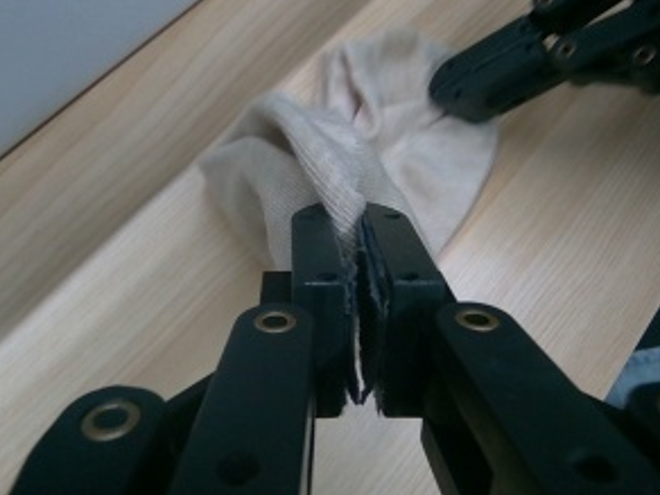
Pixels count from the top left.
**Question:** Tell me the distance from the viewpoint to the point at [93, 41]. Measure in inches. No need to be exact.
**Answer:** About 6 inches.

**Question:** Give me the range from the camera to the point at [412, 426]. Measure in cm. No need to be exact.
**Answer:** About 17 centimeters.

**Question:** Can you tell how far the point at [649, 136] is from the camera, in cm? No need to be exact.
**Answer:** About 23 centimeters.

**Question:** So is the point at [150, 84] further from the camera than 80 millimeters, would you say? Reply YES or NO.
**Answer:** YES.

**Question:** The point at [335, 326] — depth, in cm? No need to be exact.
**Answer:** About 8 centimeters.

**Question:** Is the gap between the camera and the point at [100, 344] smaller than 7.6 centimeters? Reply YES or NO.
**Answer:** NO.

